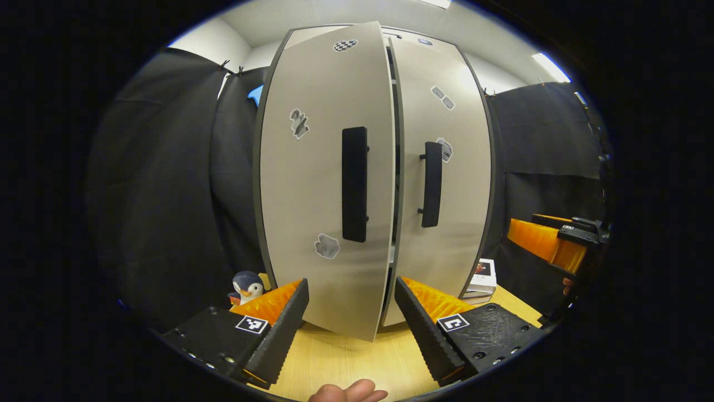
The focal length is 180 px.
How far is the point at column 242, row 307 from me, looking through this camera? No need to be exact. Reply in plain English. About 7 cm.
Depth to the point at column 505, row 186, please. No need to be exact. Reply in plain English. 75 cm from the camera.
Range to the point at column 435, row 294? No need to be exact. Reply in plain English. About 10 cm from the camera.
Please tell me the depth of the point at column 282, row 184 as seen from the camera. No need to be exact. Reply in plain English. 23 cm from the camera.
